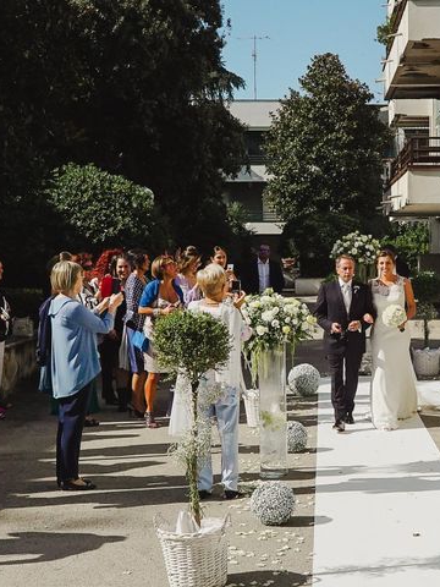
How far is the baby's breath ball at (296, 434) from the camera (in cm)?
1139.8
